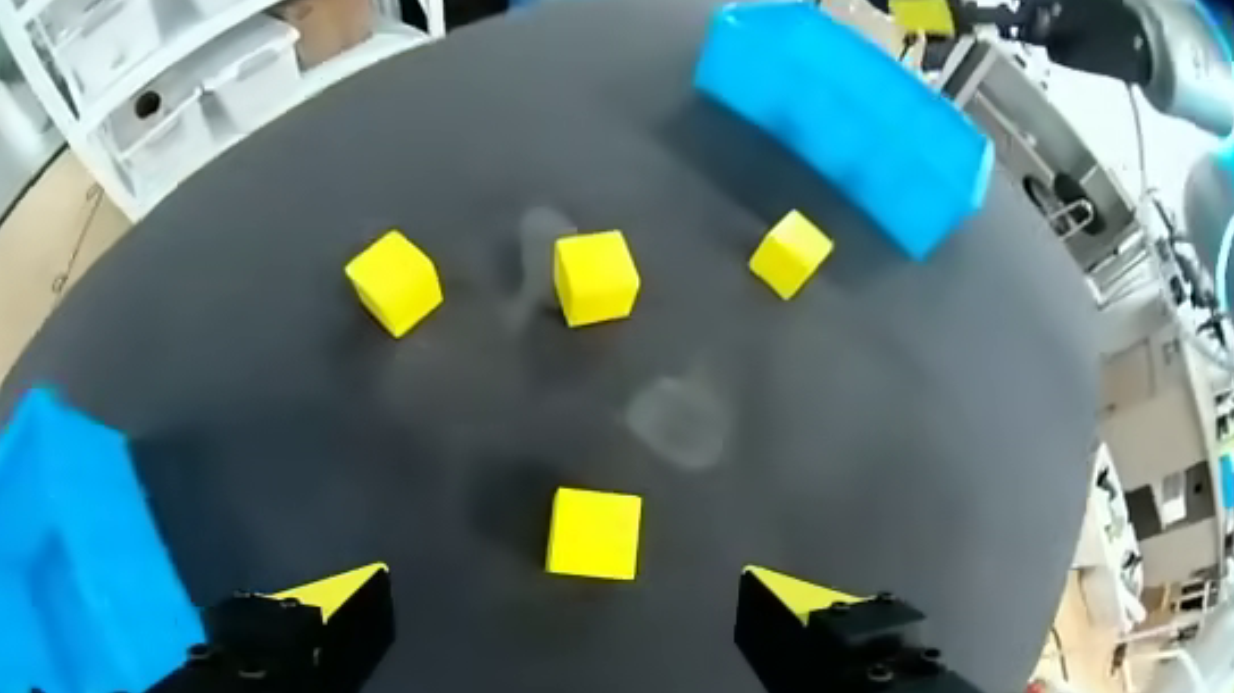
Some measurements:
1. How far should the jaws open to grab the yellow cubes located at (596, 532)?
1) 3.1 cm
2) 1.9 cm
1)
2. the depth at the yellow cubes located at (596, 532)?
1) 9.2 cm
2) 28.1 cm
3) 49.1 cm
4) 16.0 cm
4)
